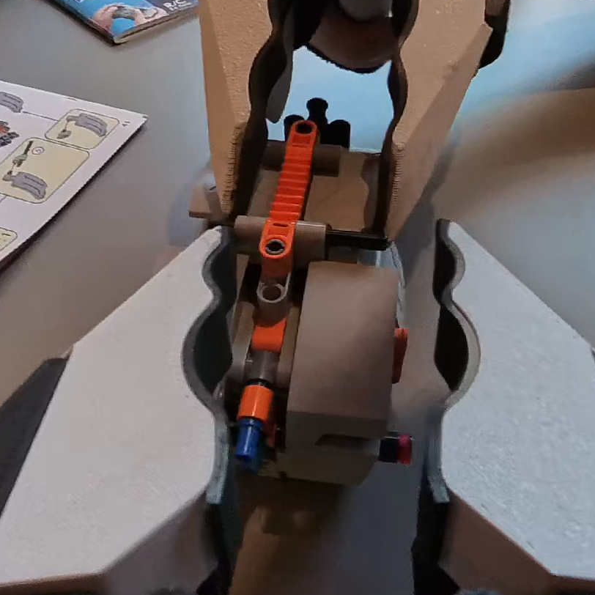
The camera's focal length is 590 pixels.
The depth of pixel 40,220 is 24.5 cm.
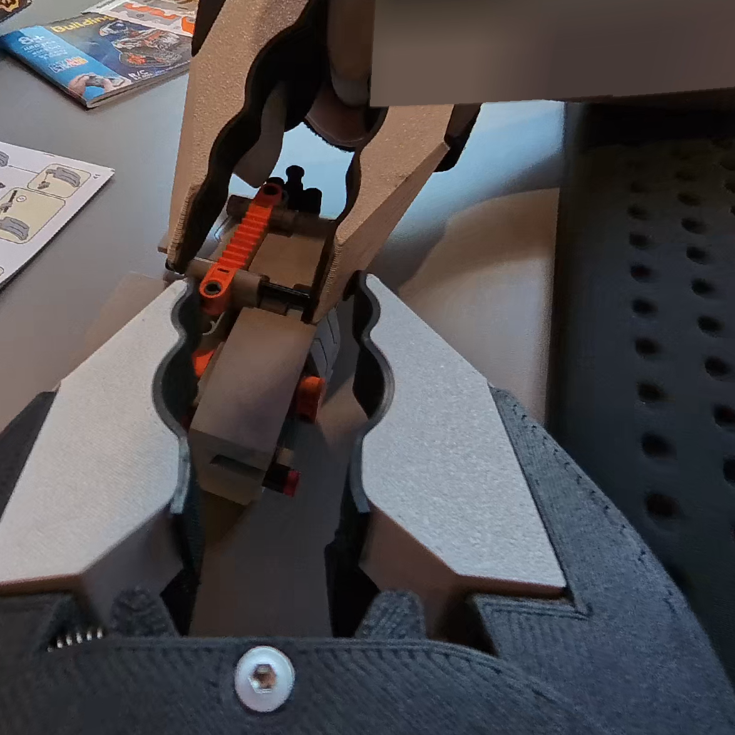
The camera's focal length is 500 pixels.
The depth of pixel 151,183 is 25.4 cm.
